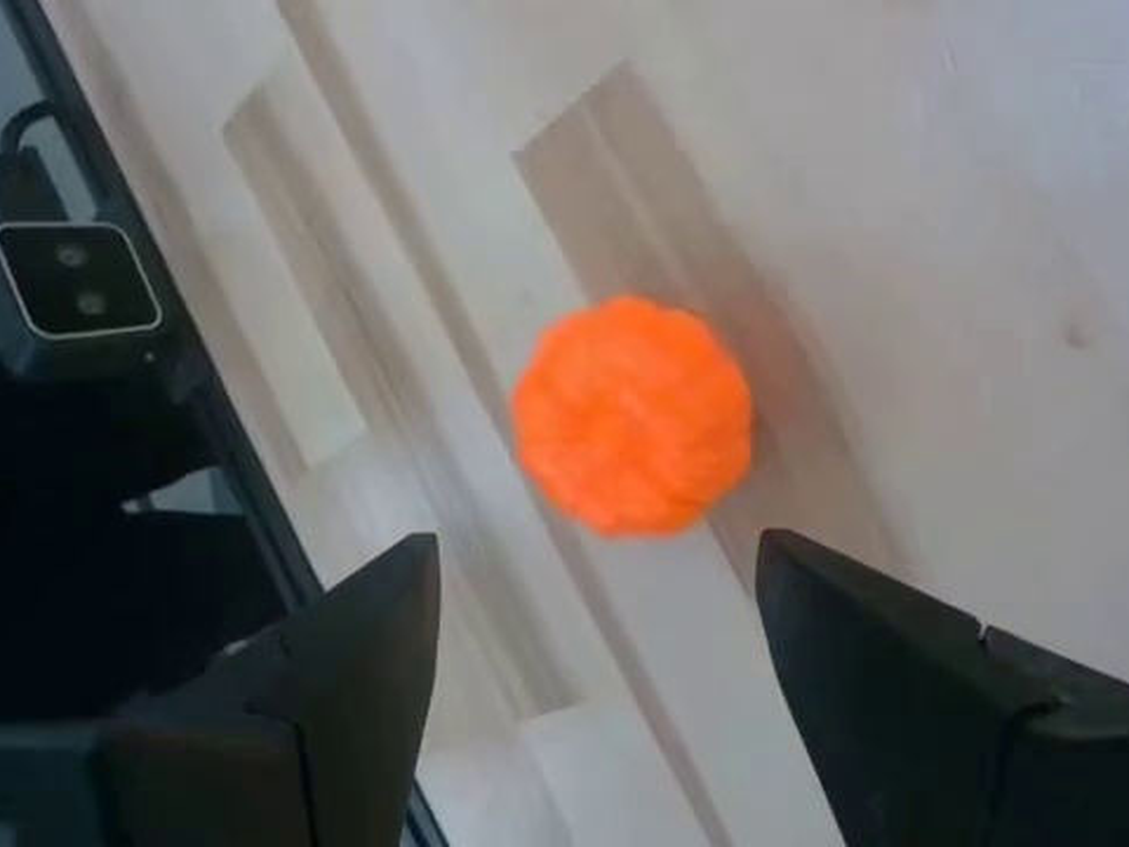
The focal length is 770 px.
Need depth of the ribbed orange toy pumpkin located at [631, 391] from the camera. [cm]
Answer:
15.4 centimetres
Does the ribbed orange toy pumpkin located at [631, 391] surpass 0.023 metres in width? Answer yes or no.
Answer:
Yes
